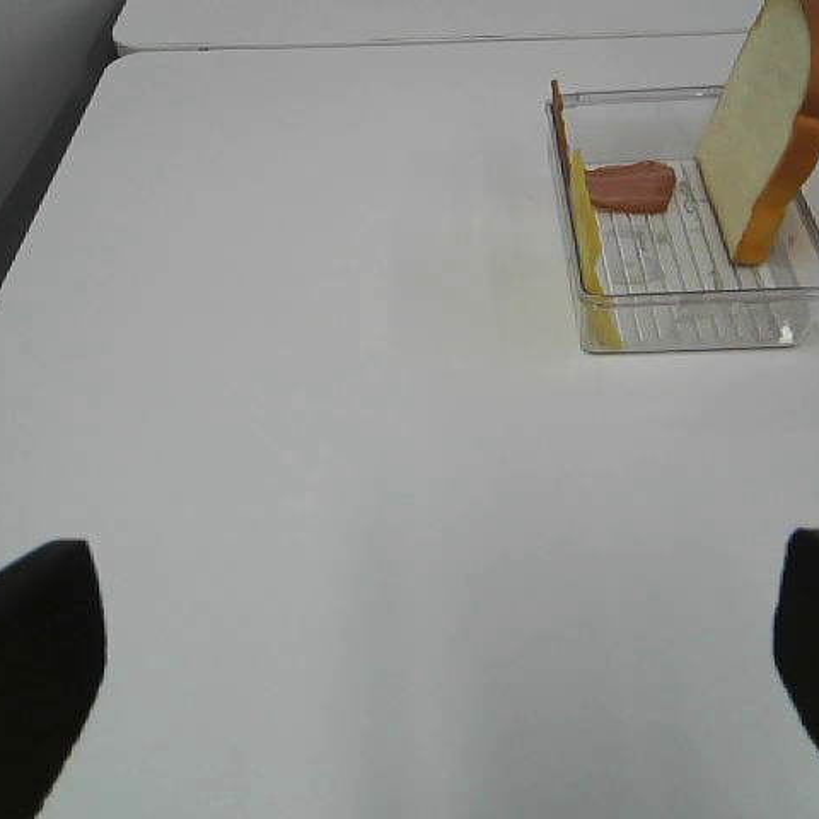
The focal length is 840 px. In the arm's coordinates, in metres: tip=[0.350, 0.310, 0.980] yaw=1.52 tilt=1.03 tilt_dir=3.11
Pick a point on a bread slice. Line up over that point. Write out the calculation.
Bread slice: pixel (761, 144)
Where the gripper would land: below the image
Error right in the image ≈ 0.180 m
Error up in the image ≈ 0.347 m
Image right, in the arm's axes = (cos(yaw), sin(yaw)) = (cos(1.52), sin(1.52)) = (0.051, 0.999)
Image up, in the arm's axes = (-sin(yaw), cos(yaw)) = (-0.999, 0.051)
Move = error right × image right + error up × image up = 0.180 × (0.051, 0.999) + 0.347 × (-0.999, 0.051) = (-0.337, 0.198) m
Goal = tip + move = (0.350, 0.310) + (-0.337, 0.198) = (0.013, 0.508) m
Distance to move = √((-0.337)² + 0.198²) = 0.391 m
Lined up before moving (within 0.02 m)? 0.391 ≥ 0.02, so no
